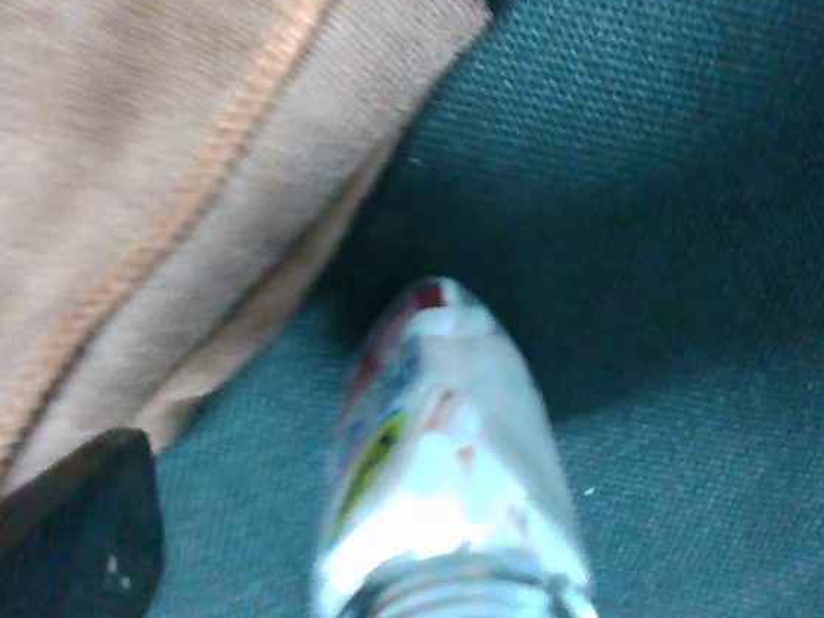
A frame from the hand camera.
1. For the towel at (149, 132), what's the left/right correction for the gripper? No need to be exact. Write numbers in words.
Five centimetres to the left.
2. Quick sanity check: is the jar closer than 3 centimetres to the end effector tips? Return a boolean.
True
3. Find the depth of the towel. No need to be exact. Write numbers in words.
Thirteen centimetres.
